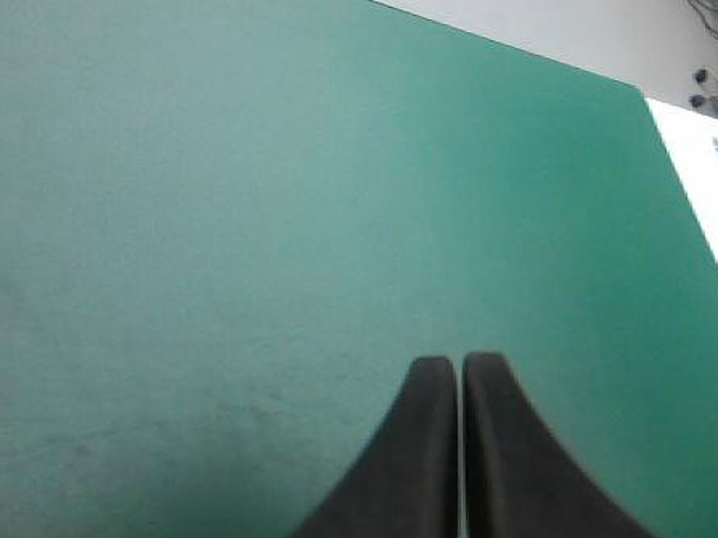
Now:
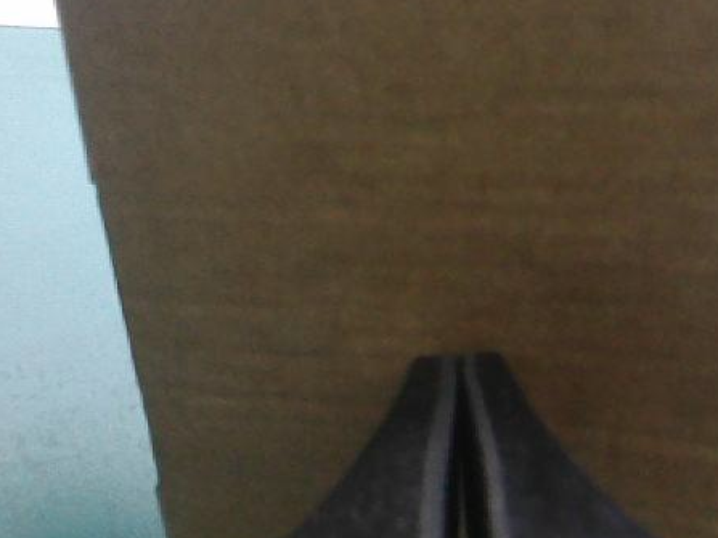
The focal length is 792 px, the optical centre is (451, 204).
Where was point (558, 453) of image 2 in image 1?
on the gripper
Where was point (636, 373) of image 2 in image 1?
out of view
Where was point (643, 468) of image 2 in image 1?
out of view
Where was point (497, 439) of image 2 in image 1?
on the gripper
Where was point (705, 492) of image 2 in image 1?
out of view
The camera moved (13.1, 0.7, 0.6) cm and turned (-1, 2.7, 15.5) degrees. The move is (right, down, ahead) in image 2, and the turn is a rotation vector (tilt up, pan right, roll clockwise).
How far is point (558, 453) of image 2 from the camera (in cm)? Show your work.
Same point in image 1: it moves with the camera, so can't triangulate
Depth ≈ 8.7 cm
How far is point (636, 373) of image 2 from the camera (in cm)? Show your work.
Same point in image 1: out of view, so can't triangulate
Depth ≈ 11.5 cm
